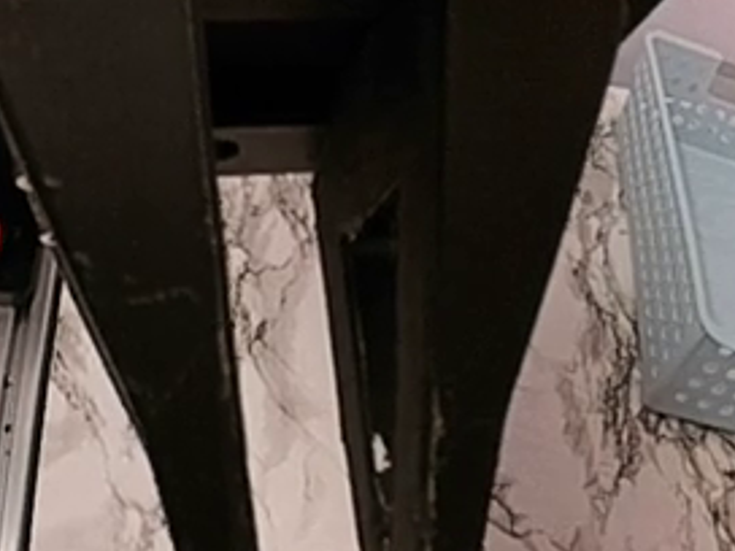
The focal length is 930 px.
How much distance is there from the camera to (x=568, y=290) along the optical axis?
0.56 meters

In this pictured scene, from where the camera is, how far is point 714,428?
511 millimetres

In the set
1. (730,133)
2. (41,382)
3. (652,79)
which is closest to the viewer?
(41,382)

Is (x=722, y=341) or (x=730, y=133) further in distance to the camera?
(x=730, y=133)

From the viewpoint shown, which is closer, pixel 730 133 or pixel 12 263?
pixel 12 263

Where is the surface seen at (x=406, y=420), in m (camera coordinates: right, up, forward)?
(0.004, -0.015, 0.095)

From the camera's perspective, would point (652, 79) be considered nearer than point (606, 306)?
No

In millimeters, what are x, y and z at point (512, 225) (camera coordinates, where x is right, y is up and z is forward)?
(13, 5, 86)

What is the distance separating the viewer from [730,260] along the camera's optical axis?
2.031ft

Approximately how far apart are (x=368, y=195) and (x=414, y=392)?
0.03 meters

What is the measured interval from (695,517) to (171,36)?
0.46 metres

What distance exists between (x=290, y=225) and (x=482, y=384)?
0.46m

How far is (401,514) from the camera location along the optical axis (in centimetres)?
9.9

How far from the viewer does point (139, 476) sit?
0.41 metres

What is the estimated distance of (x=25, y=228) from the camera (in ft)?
1.57

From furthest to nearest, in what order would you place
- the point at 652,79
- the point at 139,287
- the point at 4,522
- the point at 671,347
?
1. the point at 652,79
2. the point at 671,347
3. the point at 4,522
4. the point at 139,287

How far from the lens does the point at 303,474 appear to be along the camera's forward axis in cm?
43.3

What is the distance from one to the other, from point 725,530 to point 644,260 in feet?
0.57

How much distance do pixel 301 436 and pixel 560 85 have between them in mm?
378

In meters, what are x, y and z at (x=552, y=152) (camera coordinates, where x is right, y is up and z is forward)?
(0.017, 0.012, 0.086)

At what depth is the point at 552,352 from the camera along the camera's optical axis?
0.52 meters

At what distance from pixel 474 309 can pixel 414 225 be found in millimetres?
11

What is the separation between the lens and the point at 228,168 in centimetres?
13.6
